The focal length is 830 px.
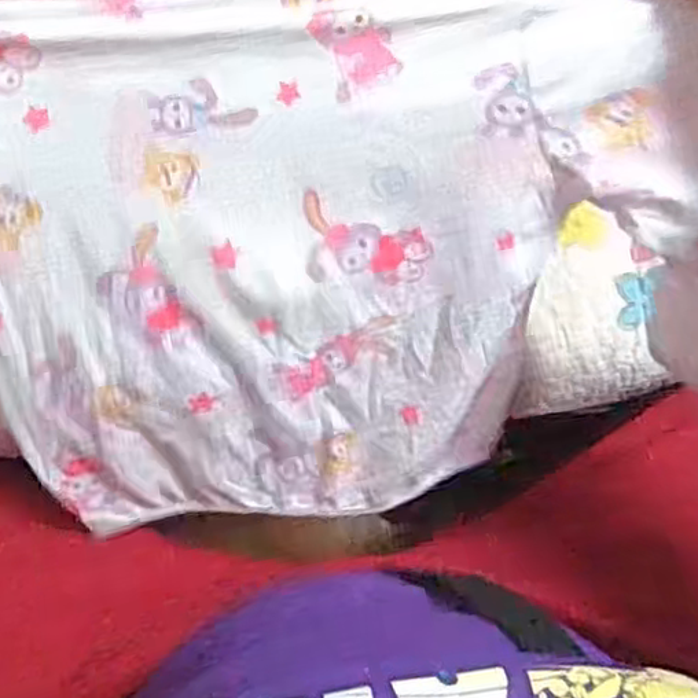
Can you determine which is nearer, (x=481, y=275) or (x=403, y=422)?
(x=481, y=275)

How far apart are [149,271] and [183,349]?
0.054m

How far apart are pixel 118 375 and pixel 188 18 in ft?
0.668

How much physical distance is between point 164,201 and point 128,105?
52 mm

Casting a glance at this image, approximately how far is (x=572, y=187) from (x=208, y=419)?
0.248m

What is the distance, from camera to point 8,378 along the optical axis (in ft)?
1.504

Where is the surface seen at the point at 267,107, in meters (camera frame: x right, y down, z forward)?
(-0.040, -0.118, 0.390)

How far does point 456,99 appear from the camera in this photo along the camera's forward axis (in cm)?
40.1

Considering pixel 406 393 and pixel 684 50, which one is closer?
pixel 684 50

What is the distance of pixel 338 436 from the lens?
0.533 m

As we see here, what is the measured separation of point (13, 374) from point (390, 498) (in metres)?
0.251

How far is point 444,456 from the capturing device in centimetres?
55.2

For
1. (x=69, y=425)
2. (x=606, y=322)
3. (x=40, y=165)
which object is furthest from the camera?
(x=606, y=322)

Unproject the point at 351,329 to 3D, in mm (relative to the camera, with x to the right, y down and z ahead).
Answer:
(0, -13, 476)

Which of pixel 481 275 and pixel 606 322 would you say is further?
pixel 606 322

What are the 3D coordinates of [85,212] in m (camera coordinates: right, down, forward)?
(-0.133, -0.070, 0.405)

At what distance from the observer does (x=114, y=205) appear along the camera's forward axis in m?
0.405

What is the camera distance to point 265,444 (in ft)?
1.750

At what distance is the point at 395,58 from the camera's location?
1.264 feet

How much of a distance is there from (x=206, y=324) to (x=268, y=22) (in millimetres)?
168

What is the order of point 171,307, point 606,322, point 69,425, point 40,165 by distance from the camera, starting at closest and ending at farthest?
1. point 40,165
2. point 171,307
3. point 69,425
4. point 606,322

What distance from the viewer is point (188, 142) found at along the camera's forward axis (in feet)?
1.289

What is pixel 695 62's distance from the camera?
1.296 ft
